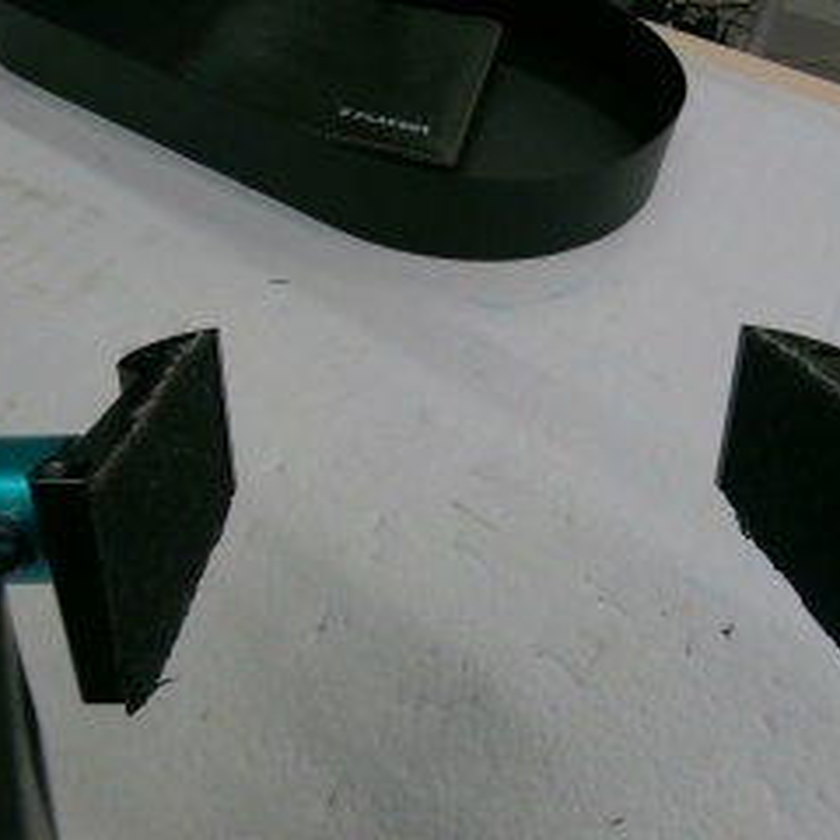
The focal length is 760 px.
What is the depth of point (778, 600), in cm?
17.0
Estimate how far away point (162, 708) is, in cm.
14.4
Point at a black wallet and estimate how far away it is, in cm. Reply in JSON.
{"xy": [369, 68], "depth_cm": 27.6}
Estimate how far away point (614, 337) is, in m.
0.220
